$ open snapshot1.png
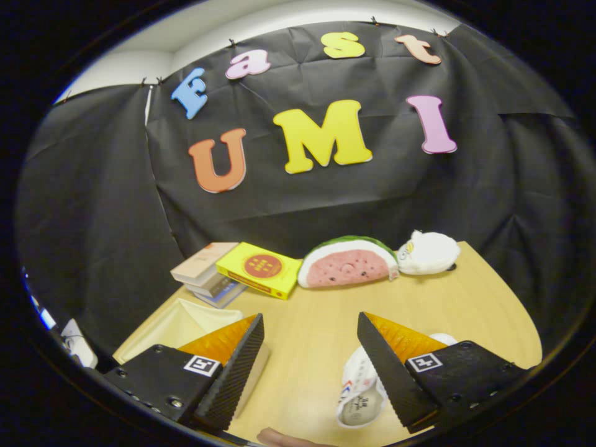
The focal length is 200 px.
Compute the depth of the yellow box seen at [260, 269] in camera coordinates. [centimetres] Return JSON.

{"result_cm": 62.0}

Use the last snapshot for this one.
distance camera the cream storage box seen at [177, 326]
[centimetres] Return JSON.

{"result_cm": 34.4}

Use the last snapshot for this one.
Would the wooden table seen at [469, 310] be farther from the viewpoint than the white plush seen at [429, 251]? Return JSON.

{"result": false}

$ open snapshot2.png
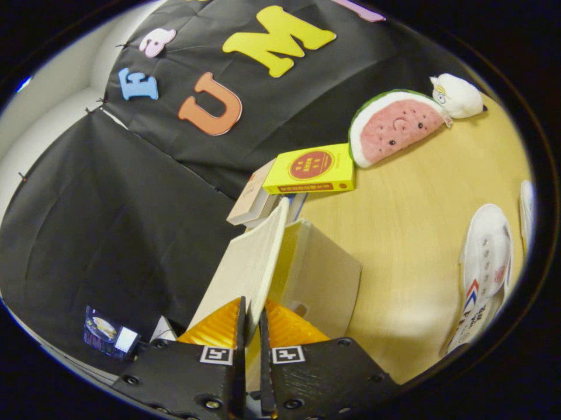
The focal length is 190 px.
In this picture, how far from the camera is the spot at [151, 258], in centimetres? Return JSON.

{"result_cm": 81.1}

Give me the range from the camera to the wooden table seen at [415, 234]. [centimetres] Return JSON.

{"result_cm": 25.9}

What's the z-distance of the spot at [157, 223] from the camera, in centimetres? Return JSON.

{"result_cm": 87.0}

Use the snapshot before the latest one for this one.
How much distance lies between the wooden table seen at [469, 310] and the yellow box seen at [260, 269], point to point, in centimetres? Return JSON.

{"result_cm": 62.1}

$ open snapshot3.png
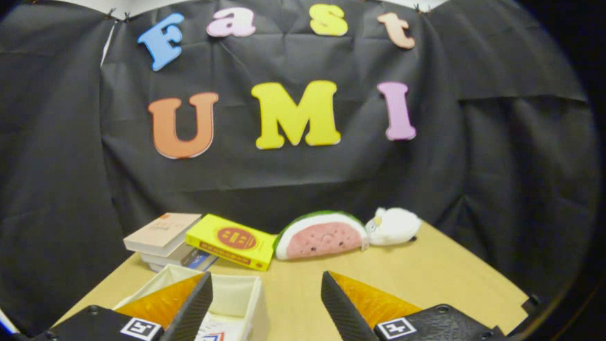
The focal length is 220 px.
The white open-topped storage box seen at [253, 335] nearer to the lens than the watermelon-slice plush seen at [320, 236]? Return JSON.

{"result": true}

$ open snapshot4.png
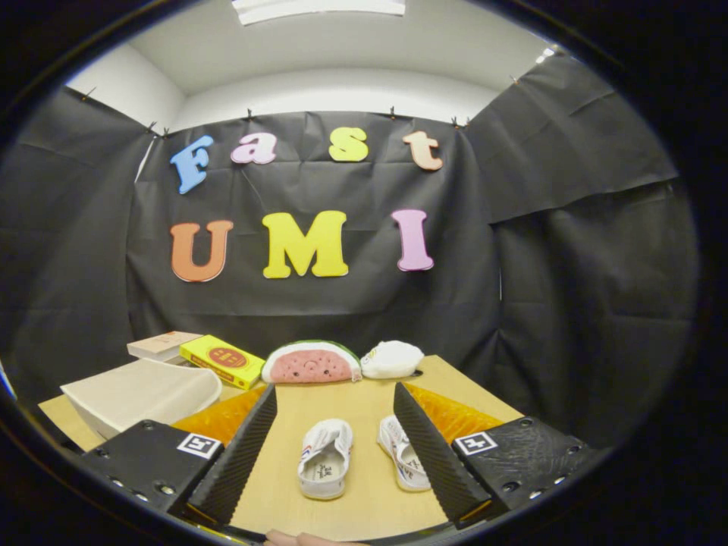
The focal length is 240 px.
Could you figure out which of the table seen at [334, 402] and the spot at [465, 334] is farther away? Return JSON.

{"result": "spot at [465, 334]"}

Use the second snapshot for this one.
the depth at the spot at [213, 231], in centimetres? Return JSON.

{"result_cm": 103.1}

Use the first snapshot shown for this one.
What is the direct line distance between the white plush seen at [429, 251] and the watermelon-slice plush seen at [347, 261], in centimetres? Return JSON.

{"result_cm": 24.0}

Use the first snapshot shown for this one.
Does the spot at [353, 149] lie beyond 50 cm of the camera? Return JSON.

{"result": true}

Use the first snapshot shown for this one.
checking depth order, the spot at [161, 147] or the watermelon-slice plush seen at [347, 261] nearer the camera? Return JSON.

{"result": "watermelon-slice plush seen at [347, 261]"}

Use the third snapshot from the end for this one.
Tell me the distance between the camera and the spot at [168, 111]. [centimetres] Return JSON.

{"result_cm": 73.3}

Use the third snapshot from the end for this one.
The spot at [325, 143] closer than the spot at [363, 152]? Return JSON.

{"result": false}

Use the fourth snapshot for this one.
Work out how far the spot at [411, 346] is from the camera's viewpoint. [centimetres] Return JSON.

{"result_cm": 72.2}

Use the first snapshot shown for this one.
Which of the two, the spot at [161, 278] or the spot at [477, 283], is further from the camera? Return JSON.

{"result": "spot at [161, 278]"}

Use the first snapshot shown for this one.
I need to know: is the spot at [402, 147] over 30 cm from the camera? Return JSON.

{"result": true}

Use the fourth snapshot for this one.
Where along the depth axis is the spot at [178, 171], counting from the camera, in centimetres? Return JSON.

{"result_cm": 92.5}

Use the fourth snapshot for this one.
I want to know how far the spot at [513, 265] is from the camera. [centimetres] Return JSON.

{"result_cm": 98.3}

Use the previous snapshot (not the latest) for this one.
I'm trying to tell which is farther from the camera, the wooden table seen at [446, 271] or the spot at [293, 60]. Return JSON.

{"result": "spot at [293, 60]"}

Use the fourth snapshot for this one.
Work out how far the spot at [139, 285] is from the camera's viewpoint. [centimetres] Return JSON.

{"result_cm": 81.5}

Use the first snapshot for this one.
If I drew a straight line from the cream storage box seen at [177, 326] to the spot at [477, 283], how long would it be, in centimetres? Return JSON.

{"result_cm": 79.1}

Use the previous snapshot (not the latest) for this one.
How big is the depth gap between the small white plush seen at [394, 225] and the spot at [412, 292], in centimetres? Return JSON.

{"result_cm": 25.2}

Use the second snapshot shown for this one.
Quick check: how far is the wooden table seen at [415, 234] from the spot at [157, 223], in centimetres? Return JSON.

{"result_cm": 109.0}

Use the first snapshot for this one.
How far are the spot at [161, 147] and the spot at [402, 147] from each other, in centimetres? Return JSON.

{"result_cm": 127.7}

